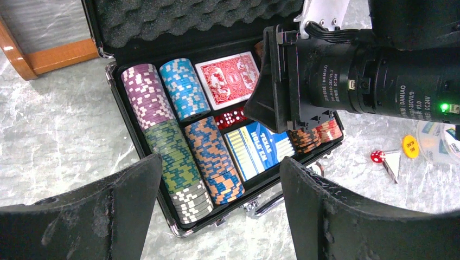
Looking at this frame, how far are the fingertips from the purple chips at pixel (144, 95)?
around 14.1 cm
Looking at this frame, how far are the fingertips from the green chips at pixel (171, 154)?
around 11.3 cm
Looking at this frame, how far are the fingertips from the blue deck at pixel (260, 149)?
around 17.0 cm
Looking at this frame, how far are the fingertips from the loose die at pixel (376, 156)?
around 40.2 cm
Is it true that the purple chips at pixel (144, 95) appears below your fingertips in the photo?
no
